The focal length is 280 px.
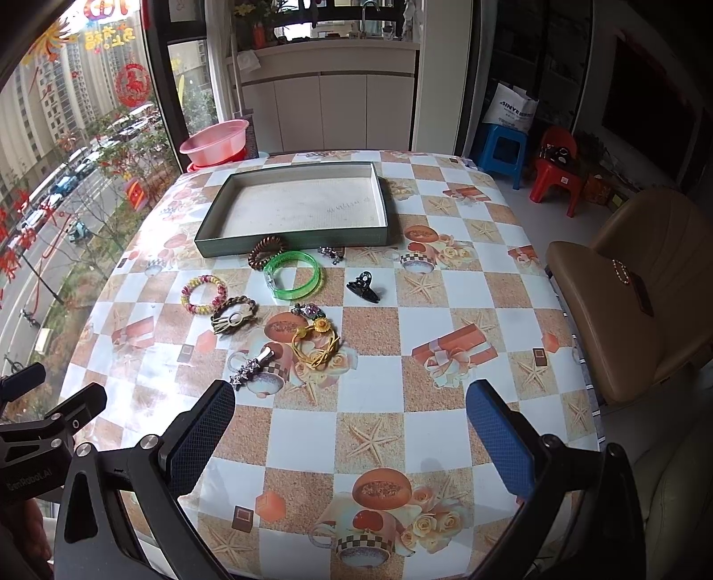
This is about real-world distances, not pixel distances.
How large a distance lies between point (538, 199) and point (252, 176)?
185.7 centimetres

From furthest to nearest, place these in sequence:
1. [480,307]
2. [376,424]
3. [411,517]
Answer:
[480,307]
[376,424]
[411,517]

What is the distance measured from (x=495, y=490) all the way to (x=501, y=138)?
1923 mm

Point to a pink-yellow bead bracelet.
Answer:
(204,296)

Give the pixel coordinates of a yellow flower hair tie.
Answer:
(317, 341)

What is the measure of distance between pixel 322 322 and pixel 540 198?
192.6cm

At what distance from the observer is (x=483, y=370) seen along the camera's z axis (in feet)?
0.905

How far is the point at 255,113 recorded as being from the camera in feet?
4.645

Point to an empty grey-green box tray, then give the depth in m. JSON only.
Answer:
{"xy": [294, 243], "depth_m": 0.378}

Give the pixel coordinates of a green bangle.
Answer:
(293,278)

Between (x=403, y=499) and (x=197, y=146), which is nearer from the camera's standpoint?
(x=403, y=499)

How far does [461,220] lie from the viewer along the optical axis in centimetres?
43.1

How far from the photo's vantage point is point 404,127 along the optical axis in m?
1.491

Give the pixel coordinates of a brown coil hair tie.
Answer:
(266, 251)

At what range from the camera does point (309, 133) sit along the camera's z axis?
157.1 centimetres

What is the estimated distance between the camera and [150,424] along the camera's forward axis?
0.776 ft

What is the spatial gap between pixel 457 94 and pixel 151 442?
1.796m

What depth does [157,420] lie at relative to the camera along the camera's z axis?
0.241 metres

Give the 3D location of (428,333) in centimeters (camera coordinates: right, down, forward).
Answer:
(9.1, 3.3, 30.8)

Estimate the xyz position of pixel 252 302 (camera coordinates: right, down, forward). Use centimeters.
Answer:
(-12.2, -0.3, 32.9)

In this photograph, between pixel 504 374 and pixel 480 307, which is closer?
pixel 504 374

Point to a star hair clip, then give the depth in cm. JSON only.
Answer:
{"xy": [250, 368], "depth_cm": 27.5}

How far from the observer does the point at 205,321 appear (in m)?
0.321
